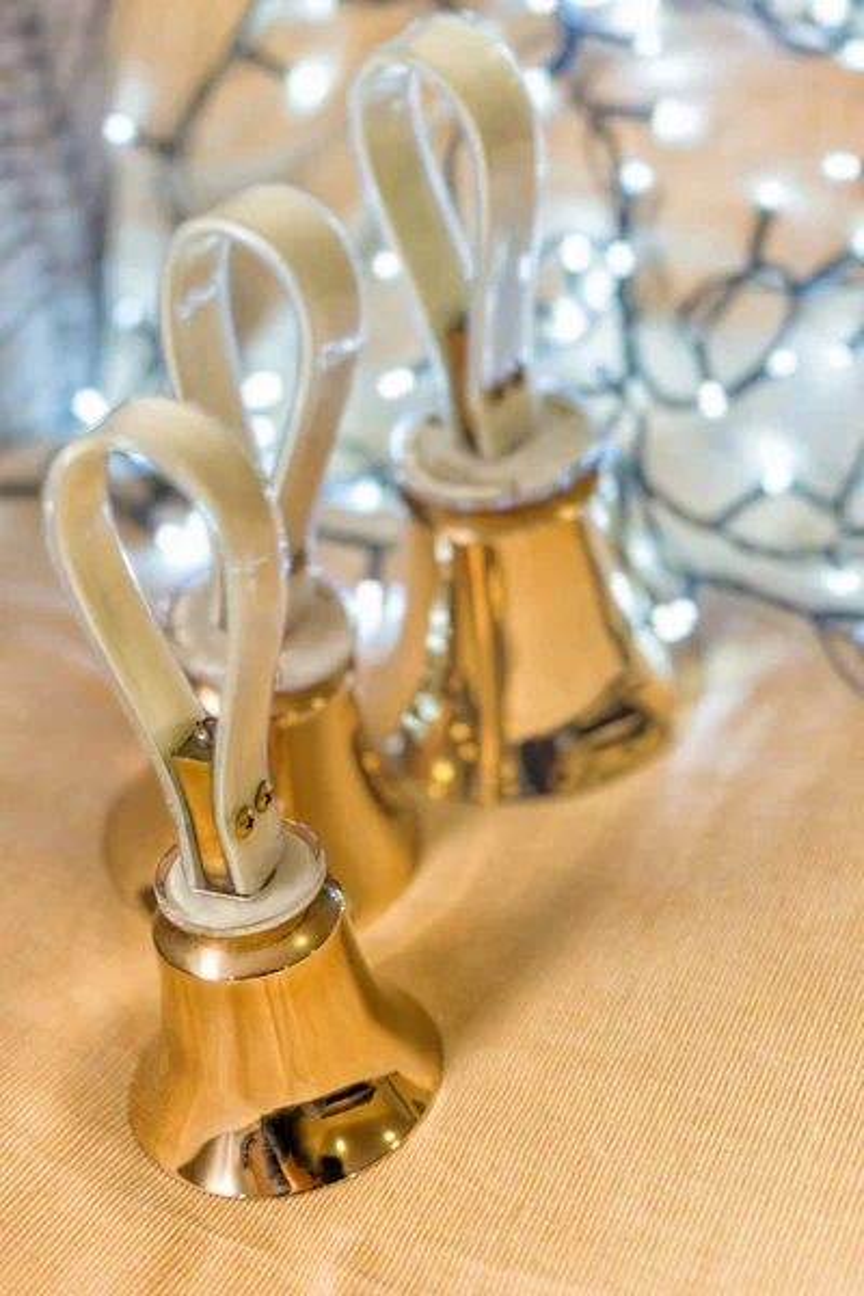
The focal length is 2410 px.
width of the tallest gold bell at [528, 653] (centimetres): 8.6
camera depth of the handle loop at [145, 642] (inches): 22.0
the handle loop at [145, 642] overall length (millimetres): 114
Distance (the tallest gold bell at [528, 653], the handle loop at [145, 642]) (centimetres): 17.7
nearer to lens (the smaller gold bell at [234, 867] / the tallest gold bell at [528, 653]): smaller gold bell
